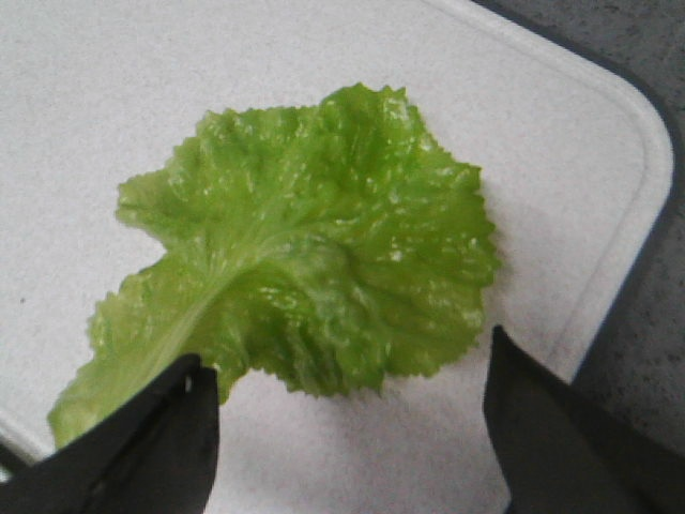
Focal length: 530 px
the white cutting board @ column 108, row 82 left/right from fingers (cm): 9.7 to the left
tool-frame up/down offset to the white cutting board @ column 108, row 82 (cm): 5.7 up
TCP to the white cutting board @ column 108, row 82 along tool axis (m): 0.124
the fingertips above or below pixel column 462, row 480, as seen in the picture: above
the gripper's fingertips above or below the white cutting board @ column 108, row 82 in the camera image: below
